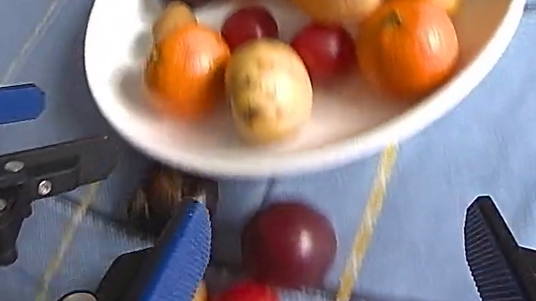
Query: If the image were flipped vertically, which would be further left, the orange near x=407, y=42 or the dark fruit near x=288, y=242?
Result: the dark fruit
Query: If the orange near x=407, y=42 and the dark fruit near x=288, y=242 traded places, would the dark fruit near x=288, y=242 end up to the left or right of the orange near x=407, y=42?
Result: right
